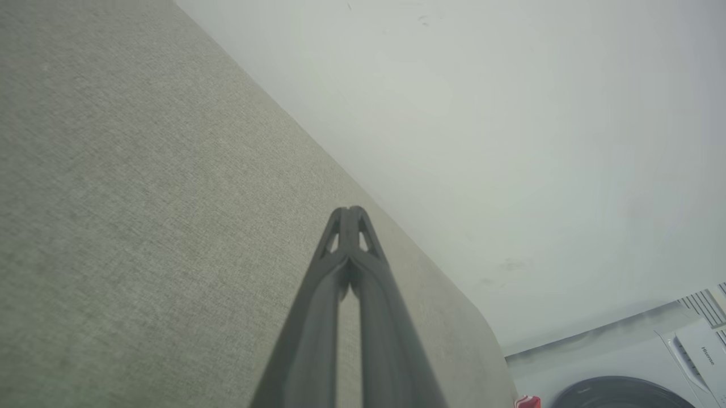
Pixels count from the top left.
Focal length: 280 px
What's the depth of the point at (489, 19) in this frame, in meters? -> 0.512 meters.
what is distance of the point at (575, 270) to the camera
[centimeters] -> 83.8 centimeters.
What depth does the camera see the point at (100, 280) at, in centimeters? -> 14.0 centimeters.
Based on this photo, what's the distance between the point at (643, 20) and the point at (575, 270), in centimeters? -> 67.0 centimeters.
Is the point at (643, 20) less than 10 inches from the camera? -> No.
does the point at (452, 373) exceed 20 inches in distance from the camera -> No.
